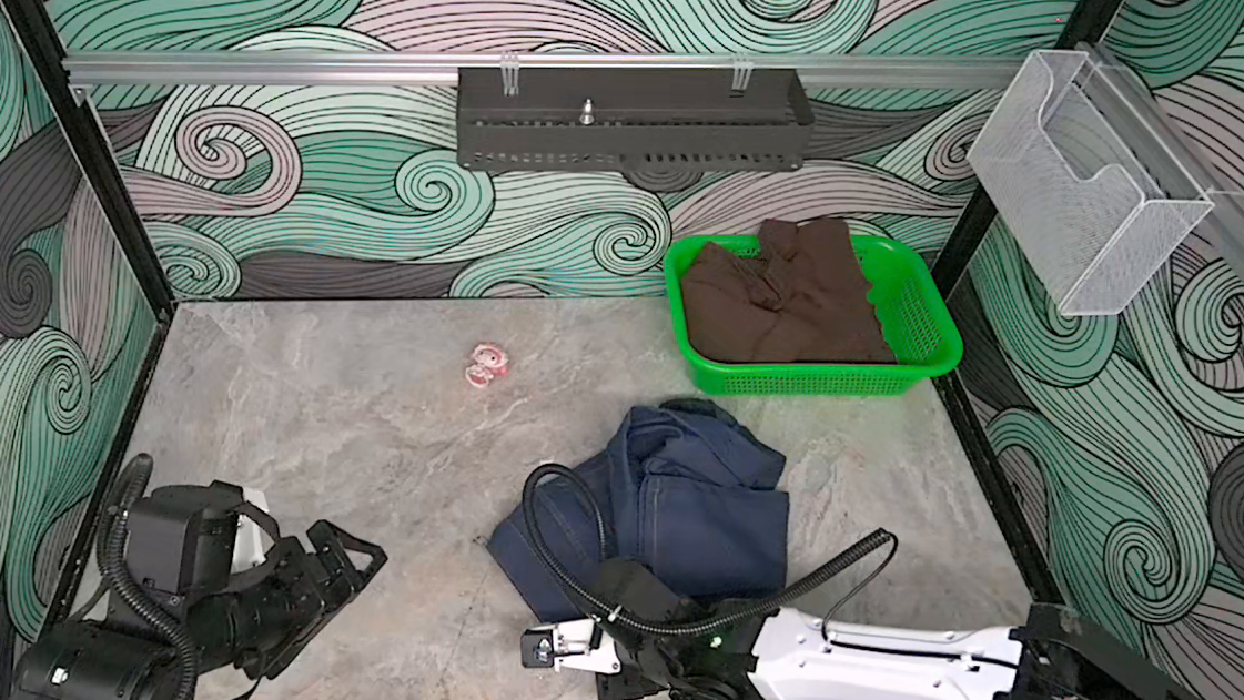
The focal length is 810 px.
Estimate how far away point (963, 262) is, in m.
1.201
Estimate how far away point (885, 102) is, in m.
1.043
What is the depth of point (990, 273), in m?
1.156
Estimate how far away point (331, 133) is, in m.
1.075
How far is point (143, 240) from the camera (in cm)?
118.3
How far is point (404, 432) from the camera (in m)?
1.093
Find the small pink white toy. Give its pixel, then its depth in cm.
(487, 362), 113.3 cm
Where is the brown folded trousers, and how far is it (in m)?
(806, 294), 1.161 m
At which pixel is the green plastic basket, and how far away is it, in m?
(922, 333), 1.135 m
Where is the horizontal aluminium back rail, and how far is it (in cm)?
(828, 69), 99.2 cm
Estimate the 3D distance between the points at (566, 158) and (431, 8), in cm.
25.1
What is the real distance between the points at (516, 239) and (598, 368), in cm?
23.1
